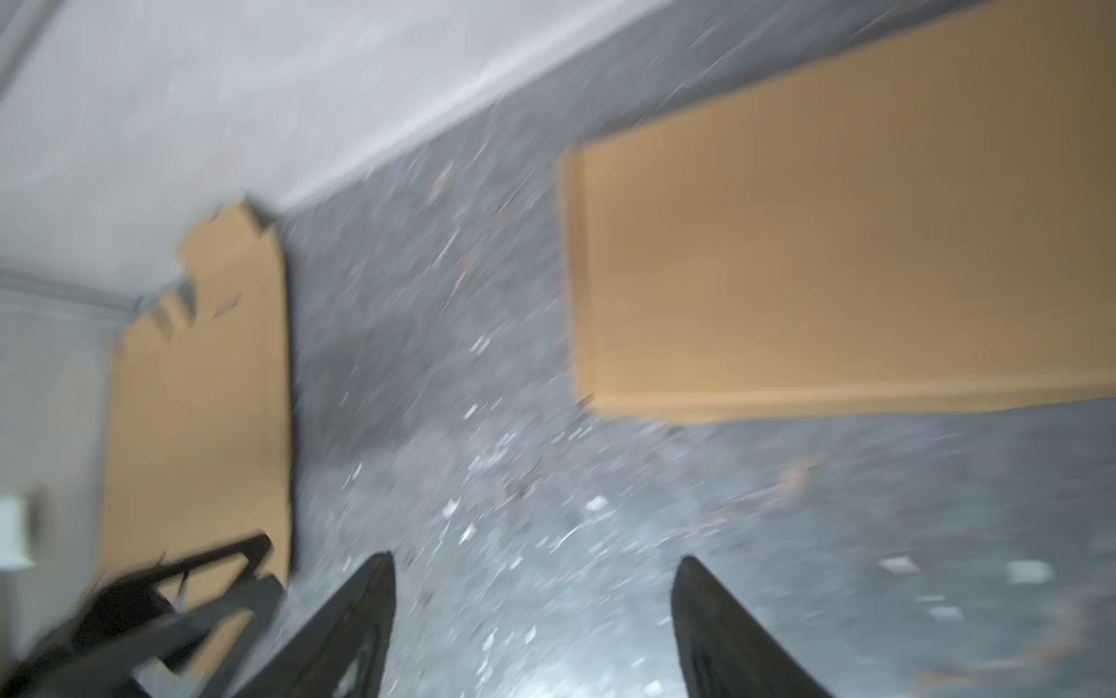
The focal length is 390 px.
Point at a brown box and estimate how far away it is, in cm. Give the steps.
Position in the image: (843, 241)
Edges: (838, 57), (851, 412)
Span in pixels = sqrt((851 - 838)^2 + (412 - 57)^2) = 355 px
Actual span: about 17.0 cm
Depth = focal length * actual span / span in pixels = 390 * 17.0 / 355 = 18.7 cm
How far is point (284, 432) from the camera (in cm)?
41.5
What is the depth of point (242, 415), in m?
0.46
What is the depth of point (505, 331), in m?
0.32
